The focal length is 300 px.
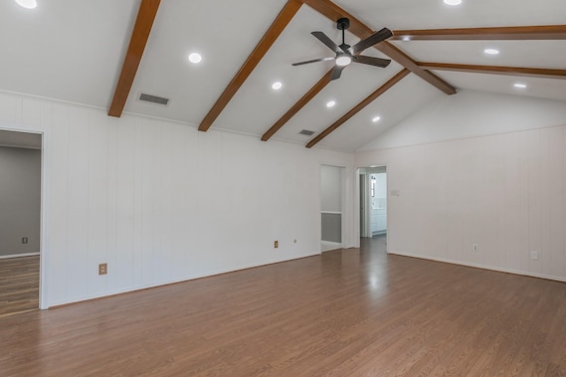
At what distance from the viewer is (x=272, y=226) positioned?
19.3 ft

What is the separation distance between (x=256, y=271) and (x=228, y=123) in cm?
261

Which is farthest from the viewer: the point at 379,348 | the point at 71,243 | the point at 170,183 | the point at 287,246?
the point at 287,246

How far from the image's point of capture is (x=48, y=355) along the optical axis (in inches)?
98.2

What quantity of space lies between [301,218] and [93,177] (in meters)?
3.92

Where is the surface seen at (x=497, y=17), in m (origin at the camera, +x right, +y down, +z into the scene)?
(1.94, -1.54, 2.69)

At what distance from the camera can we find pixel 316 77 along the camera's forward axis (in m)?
4.44

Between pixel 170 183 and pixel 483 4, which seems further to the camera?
pixel 170 183

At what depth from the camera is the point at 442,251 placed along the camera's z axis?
5945 mm

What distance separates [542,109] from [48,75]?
692cm

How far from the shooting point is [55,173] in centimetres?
363

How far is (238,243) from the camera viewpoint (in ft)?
17.5

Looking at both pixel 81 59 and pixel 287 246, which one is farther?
pixel 287 246

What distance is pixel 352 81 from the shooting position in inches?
187

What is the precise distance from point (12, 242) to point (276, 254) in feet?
18.4

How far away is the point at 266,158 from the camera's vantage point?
5.83 m

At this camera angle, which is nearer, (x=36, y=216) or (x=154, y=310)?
(x=154, y=310)

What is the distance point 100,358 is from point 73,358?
0.75 ft

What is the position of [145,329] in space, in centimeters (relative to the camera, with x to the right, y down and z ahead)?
(-138, 142, 297)

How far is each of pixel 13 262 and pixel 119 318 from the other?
4.45m

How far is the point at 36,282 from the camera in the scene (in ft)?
14.9

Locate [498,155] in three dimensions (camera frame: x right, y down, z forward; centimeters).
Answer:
(383, -58, 525)

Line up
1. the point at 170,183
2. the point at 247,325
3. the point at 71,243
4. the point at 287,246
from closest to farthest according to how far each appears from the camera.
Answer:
the point at 247,325 < the point at 71,243 < the point at 170,183 < the point at 287,246
